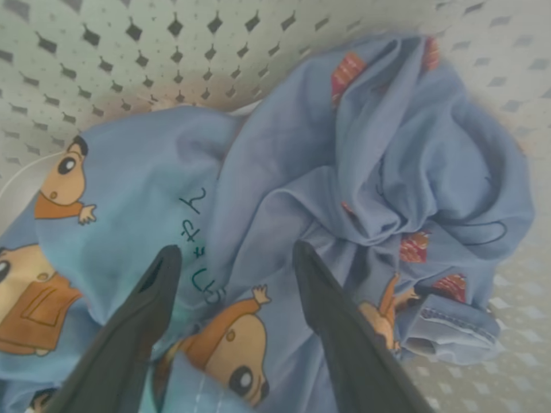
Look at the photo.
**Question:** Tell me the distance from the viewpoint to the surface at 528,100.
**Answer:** 10.2 cm

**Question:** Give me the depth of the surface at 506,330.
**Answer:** 13.9 cm

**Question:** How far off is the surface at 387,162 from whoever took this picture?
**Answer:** 11.5 cm

